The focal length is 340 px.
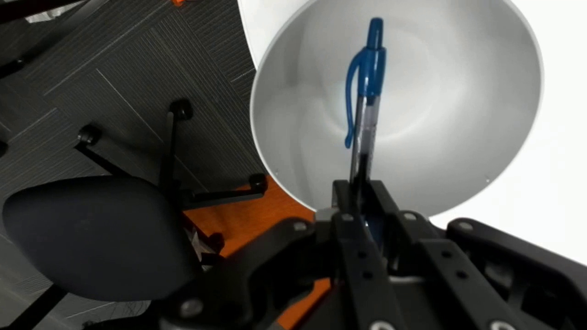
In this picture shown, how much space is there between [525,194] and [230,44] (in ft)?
3.337

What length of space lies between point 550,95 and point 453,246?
8.68 inches

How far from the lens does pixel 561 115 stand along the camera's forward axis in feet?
0.851

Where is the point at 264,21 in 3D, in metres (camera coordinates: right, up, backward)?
(-0.023, 0.106, -0.245)

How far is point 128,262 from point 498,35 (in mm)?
981

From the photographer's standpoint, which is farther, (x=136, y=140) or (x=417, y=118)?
(x=136, y=140)

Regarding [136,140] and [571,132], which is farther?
[136,140]

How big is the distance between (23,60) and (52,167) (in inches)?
19.28

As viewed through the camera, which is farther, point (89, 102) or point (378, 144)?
point (89, 102)

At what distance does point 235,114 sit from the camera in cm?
127.3

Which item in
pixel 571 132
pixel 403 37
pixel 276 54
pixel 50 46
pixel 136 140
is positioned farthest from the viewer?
pixel 136 140

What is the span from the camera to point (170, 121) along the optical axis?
1.231 meters

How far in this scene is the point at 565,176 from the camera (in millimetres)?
291

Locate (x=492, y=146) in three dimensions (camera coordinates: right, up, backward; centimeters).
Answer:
(13.4, 1.4, -23.1)

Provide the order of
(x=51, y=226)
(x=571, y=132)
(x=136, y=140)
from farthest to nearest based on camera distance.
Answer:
(x=136, y=140)
(x=51, y=226)
(x=571, y=132)

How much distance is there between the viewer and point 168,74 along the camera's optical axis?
1.201 m

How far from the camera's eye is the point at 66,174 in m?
1.526

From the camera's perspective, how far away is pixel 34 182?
157.3 centimetres

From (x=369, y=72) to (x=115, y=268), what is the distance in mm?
1018

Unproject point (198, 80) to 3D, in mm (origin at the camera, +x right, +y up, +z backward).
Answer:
(-350, 309, -1206)

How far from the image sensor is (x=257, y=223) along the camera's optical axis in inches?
59.89

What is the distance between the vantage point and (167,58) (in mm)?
1170

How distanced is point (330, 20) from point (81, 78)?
4.371 feet
